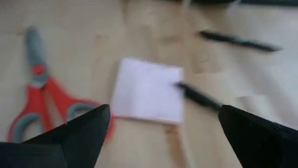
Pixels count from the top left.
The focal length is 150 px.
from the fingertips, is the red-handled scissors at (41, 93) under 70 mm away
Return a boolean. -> false
